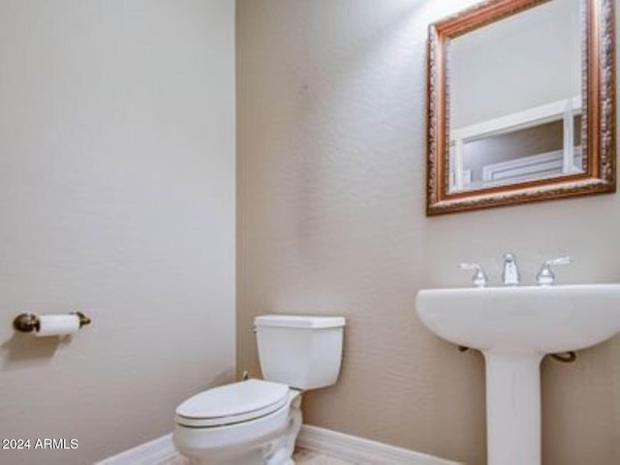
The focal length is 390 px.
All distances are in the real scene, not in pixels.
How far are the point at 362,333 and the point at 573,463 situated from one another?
2.64 ft

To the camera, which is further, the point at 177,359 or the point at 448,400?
the point at 177,359

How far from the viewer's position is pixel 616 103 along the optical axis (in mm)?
1183

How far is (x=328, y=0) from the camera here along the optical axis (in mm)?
1903

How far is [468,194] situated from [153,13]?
1.64 meters

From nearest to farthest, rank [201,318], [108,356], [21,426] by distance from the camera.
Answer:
[21,426]
[108,356]
[201,318]

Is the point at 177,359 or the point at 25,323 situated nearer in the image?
the point at 25,323

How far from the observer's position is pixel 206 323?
1.98 meters

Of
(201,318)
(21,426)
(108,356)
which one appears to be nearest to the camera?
(21,426)

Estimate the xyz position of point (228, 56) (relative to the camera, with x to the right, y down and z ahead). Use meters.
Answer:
(-0.46, -1.00, 2.21)

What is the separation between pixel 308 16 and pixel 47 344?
1854 millimetres

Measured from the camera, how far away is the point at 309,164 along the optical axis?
1915 mm

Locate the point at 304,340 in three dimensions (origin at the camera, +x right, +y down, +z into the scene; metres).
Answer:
(-0.02, 0.45, 1.61)

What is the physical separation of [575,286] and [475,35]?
0.99 metres

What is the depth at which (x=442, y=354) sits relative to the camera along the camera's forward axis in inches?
57.5

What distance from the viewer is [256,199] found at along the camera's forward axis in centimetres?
211

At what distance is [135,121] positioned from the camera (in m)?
1.73

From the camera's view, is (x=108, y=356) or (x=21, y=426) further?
(x=108, y=356)

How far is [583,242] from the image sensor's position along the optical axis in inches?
47.7

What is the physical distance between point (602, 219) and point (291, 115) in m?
1.40

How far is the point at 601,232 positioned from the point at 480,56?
0.75 metres

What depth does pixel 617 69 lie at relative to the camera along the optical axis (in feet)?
3.90

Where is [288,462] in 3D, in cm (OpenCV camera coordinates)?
(-9, 92, 156)
